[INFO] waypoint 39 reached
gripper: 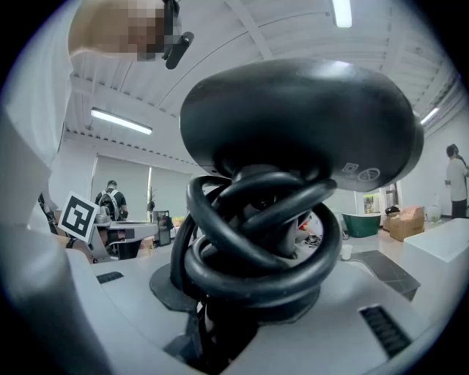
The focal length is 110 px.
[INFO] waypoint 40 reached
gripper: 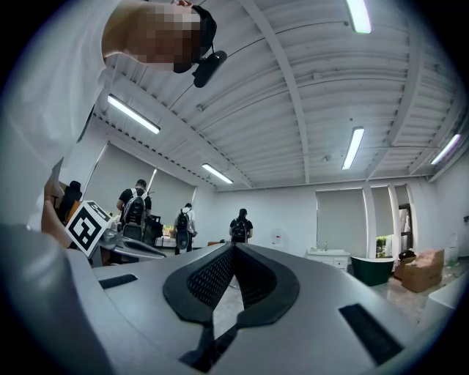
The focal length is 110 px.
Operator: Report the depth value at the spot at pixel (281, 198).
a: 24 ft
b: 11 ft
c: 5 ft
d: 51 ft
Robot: b
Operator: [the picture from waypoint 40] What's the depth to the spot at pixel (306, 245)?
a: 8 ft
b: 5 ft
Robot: a
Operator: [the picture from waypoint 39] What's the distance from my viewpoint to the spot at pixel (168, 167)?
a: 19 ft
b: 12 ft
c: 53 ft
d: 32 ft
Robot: b
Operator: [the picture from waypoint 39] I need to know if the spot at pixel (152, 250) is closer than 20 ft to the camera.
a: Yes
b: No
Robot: a
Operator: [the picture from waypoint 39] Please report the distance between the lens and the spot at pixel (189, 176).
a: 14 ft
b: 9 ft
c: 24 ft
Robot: a
